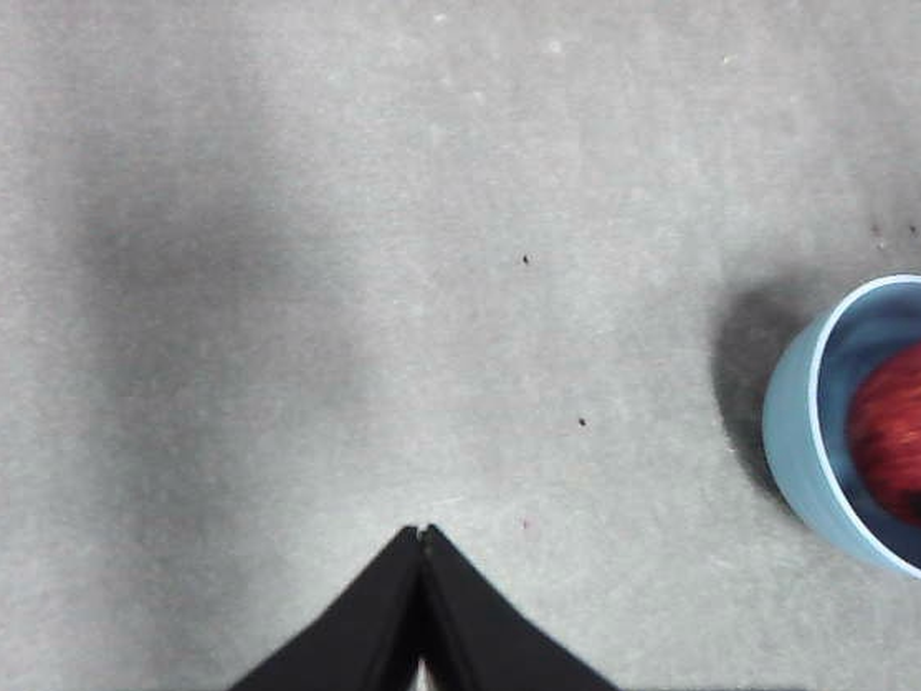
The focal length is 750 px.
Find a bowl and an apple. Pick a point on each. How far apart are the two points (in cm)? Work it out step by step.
Bowl: pixel (812, 430), depth ≈ 26.9 cm
Apple: pixel (895, 430), depth ≈ 30.0 cm
Difference across the image ≈ 4.9 cm
Depth difference = 30.0 − 26.9 = 3.1 cm
Total distance = √(difference across the image² + depth difference²) = √(4.9² + 3.1²) = 5.8 cm
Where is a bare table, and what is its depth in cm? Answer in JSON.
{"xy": [293, 248], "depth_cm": 29.0}
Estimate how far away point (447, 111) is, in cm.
32.1
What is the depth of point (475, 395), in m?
0.298
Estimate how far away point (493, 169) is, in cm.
32.1
